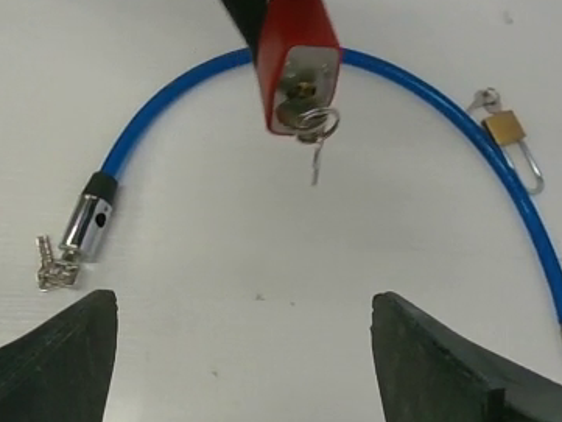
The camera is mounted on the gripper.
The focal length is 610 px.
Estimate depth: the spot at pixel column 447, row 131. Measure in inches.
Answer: Close to 20.4 inches.
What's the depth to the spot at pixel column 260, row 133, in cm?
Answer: I'd say 48.3 centimetres.
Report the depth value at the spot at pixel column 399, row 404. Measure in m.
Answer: Its depth is about 0.125 metres.
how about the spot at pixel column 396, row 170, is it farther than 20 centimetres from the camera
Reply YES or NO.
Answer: YES
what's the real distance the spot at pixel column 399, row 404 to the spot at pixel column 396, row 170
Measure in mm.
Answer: I'd say 381 millimetres.
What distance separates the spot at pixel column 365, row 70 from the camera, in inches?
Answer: Around 20.8 inches.
